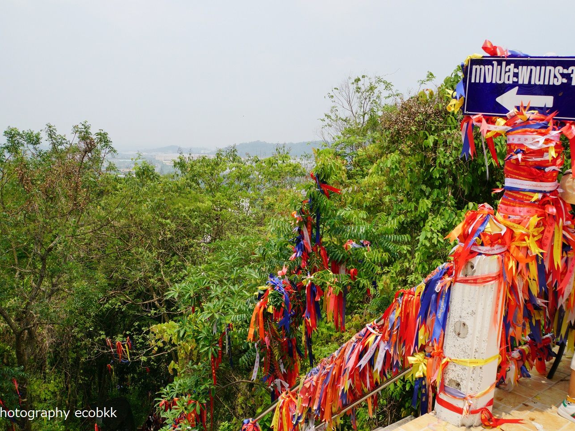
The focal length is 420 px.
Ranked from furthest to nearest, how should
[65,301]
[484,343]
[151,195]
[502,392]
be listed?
[151,195] → [65,301] → [502,392] → [484,343]

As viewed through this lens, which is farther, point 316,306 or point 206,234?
point 206,234

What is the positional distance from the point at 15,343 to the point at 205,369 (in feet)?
17.2

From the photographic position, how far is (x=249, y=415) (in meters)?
6.49

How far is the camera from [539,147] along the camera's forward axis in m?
2.03

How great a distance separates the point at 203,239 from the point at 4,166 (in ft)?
13.0

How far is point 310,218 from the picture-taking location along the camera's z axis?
12.0 ft

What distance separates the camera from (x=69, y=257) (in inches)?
309

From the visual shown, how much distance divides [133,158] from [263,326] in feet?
29.1

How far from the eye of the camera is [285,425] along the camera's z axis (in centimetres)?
312

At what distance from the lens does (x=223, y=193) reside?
998cm

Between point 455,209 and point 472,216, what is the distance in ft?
8.48

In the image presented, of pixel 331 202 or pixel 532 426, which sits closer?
pixel 532 426

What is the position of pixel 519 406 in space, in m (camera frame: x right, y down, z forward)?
(1.32, 1.08, 2.41)

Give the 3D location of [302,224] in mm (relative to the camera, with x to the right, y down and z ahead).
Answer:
(133, 76, 3646)

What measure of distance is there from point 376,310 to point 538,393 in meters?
2.66

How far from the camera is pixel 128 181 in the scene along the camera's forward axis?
10.4 m

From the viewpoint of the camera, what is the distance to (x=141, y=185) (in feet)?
33.3

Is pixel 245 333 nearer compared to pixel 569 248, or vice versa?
pixel 569 248

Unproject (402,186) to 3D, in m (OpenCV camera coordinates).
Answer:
(1.36, -0.35, 5.00)

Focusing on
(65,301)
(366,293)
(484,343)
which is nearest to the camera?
(484,343)

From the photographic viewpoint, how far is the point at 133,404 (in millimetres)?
12040

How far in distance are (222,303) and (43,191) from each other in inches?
210
